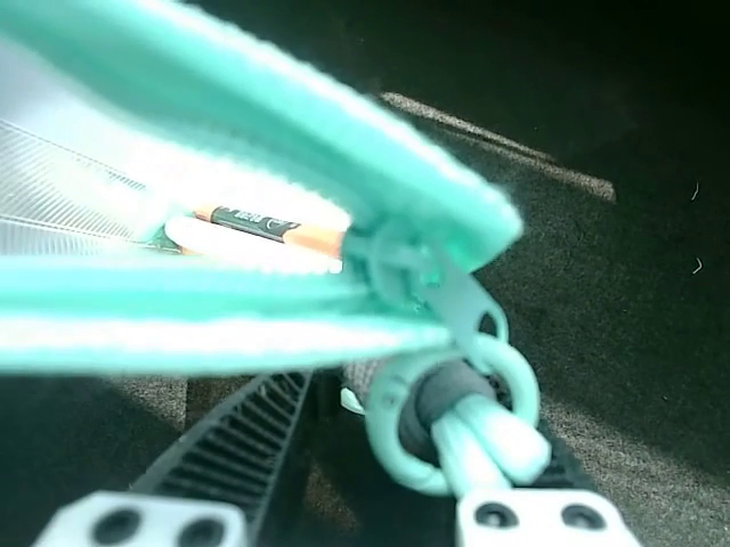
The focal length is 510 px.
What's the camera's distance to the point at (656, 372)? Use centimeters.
Maybe 23.4 centimeters.
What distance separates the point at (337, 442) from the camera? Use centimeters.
Roughly 23.4 centimeters.
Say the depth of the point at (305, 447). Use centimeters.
Approximately 10.9 centimeters.
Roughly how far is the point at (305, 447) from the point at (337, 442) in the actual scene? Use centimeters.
It comes to 13.1 centimeters.
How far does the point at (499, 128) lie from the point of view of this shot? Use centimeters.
The point at (499, 128) sits about 27.2 centimeters away.
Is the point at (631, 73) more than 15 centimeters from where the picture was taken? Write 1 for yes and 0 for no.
1
